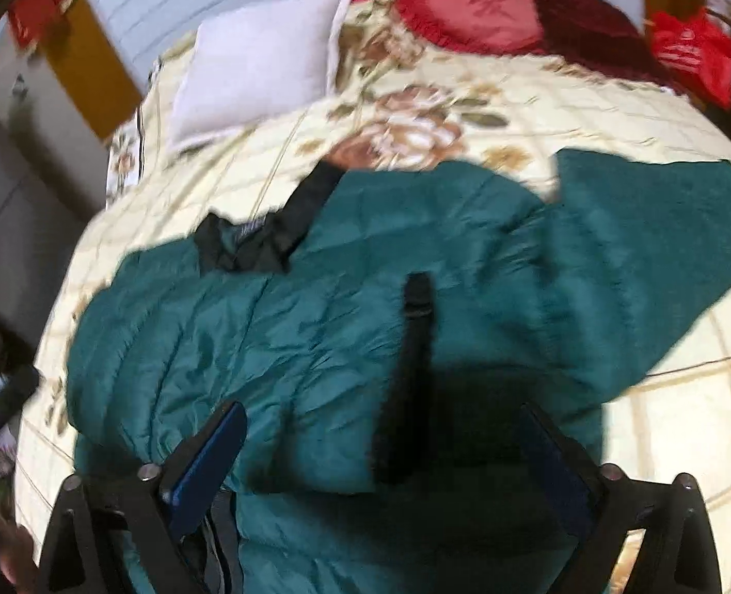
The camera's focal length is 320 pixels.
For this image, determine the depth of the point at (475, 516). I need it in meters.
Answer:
about 0.116 meters
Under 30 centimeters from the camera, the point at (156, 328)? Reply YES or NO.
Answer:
YES
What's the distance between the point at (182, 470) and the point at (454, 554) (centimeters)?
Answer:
about 12.6 centimeters
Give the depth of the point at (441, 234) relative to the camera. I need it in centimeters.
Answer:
about 20.7 centimeters
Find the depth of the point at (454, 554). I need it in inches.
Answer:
about 4.3 inches
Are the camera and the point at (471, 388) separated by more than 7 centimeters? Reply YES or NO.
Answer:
YES
